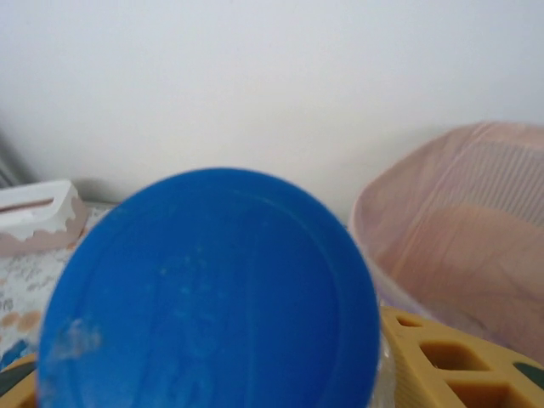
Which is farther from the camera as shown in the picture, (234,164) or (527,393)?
(234,164)

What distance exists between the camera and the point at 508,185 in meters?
0.325

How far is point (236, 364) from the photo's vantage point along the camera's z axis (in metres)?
0.050

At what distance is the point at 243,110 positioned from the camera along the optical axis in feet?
1.852

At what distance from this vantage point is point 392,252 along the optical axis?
38.1cm

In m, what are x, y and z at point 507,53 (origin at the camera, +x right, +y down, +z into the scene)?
(0.294, -0.187, 0.415)

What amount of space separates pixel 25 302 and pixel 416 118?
2.453ft

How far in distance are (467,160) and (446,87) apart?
0.185m

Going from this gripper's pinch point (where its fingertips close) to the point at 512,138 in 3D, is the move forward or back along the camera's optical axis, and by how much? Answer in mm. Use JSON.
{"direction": "forward", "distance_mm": 213}

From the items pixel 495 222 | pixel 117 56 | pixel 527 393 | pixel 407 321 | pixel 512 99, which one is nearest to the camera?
pixel 527 393

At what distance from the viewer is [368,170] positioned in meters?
0.588

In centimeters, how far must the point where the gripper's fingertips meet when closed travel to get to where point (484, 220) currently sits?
35.3

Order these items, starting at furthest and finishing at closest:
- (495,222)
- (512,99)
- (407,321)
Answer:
(512,99)
(495,222)
(407,321)

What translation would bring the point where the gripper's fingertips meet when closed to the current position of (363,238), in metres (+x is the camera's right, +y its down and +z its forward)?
(0.079, -0.003, 0.200)

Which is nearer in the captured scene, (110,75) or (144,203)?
(144,203)

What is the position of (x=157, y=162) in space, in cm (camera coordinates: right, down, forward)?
(-24.4, -8.6, 70.7)

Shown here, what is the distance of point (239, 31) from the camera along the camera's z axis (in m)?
0.473

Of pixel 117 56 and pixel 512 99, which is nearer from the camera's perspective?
pixel 512 99

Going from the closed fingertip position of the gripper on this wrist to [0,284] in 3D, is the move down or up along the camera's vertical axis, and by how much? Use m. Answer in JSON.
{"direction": "down", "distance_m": 0.124}

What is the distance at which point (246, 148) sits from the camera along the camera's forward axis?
62.1 centimetres

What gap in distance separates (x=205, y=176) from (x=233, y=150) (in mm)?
576

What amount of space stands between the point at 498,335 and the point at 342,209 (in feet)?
1.059

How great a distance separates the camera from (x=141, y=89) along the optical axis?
586mm

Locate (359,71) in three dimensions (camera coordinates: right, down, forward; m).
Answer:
(0.123, -0.187, 0.474)

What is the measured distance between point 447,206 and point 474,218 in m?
0.033

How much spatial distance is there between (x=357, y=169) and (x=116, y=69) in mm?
450

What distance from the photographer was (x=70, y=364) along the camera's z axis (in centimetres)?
5.1
